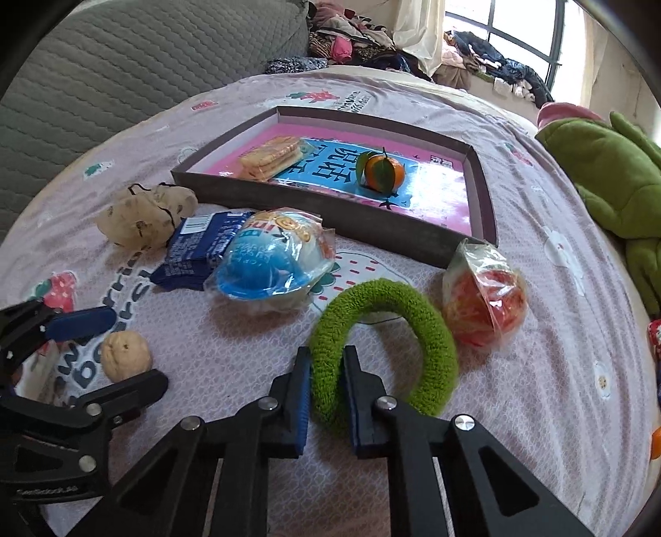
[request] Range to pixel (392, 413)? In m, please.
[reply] Maybe 0.073 metres.
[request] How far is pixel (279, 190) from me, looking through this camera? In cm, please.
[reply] That's 17.8 centimetres.
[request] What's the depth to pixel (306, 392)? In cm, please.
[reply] About 8.9 centimetres.
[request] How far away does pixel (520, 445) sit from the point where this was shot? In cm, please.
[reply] Close to 9.0 centimetres.
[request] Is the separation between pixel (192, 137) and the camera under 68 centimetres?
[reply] yep
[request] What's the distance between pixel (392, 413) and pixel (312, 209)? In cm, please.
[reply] roughly 15.0 centimetres
